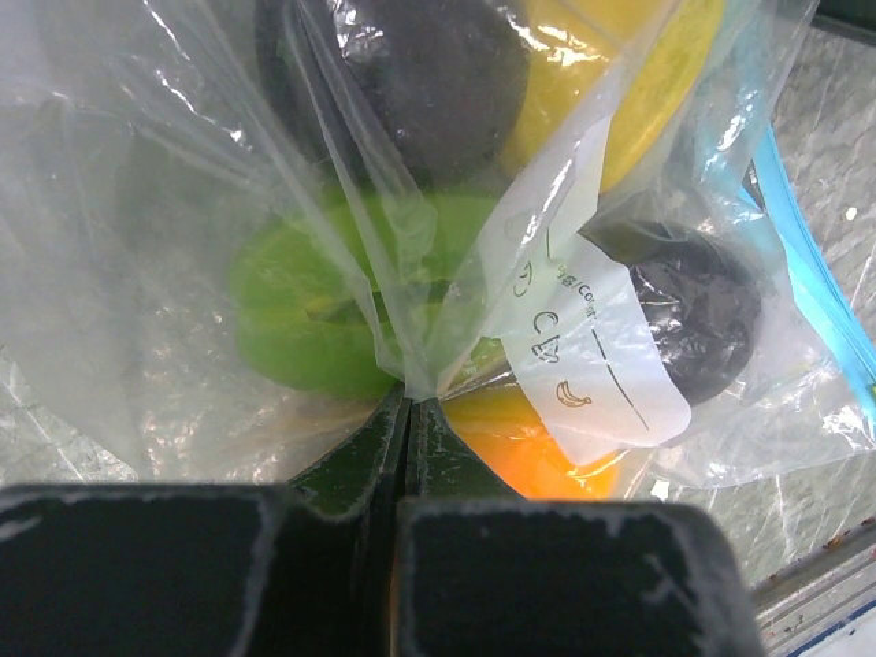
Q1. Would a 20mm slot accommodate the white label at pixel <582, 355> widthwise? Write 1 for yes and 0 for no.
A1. 0

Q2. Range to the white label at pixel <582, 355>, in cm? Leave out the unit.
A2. 15

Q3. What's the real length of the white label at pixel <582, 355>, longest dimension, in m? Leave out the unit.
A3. 0.06

